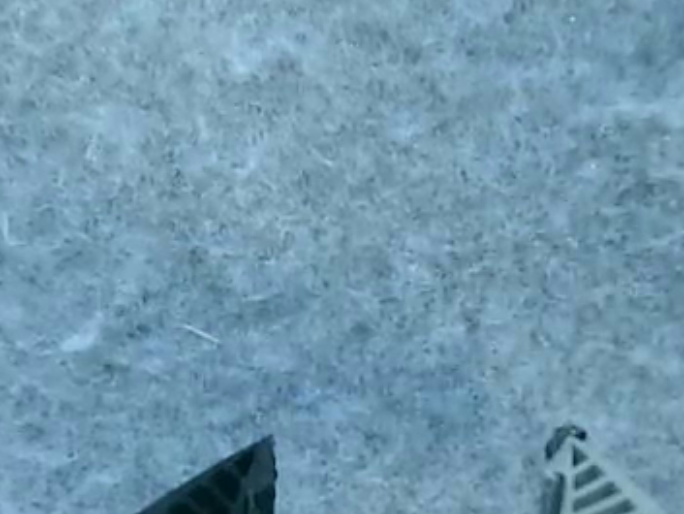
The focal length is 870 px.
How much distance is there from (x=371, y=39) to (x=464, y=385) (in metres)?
0.058

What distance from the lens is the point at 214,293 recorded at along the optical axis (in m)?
0.147

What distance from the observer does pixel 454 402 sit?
0.142m

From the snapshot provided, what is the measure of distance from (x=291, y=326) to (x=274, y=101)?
0.122 feet

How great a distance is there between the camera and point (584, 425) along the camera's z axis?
0.140 m

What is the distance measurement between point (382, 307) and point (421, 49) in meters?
0.042

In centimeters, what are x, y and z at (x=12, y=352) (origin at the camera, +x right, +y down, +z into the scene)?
(-5.7, 1.6, 15.0)

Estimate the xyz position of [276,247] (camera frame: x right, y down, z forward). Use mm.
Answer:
(-11, -2, 146)

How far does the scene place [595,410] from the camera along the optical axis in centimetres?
14.0

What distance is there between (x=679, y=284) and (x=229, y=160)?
7.5 cm

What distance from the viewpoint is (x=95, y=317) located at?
5.86 inches

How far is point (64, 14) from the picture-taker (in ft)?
0.497

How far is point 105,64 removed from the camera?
150 millimetres

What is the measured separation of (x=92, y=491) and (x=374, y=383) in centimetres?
5.3

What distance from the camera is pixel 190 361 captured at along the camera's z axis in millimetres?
147

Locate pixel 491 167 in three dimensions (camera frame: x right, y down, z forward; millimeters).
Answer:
(24, -14, 143)

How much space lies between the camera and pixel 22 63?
0.499ft

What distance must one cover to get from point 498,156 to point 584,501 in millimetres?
61
